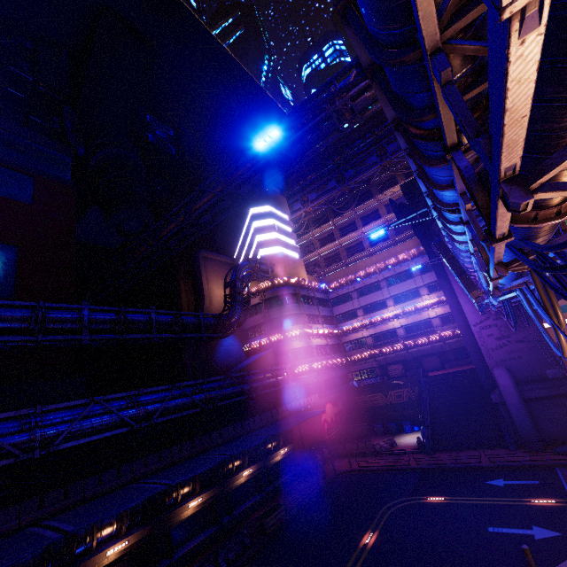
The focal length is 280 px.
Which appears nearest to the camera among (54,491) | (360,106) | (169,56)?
(54,491)

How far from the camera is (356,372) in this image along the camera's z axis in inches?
1793

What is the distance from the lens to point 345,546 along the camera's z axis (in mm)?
15945

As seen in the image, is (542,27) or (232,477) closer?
(542,27)

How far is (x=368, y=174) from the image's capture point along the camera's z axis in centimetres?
5078

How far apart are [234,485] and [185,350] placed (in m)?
15.7

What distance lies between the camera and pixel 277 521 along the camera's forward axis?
19.6m

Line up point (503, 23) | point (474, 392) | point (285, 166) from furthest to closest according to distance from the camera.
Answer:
point (474, 392) > point (285, 166) > point (503, 23)

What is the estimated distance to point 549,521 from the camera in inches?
553

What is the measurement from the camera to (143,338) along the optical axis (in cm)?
2356

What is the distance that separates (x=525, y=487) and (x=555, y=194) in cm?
2267

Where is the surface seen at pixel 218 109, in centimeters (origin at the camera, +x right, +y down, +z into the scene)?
(-1513, -4045, 6588)

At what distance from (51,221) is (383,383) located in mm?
43404

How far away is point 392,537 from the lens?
15.7 meters

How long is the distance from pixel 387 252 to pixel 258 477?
35592mm

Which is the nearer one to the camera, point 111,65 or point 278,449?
point 278,449

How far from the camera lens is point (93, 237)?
45000 mm

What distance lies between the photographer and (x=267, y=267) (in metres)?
41.4

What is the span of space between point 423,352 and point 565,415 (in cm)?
1821

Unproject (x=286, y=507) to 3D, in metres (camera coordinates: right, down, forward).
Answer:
(0.24, 17.43, 22.09)

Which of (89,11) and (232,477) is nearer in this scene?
(232,477)

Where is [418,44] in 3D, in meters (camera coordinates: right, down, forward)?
(1.98, -3.50, 4.16)

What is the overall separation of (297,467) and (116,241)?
43.1 m
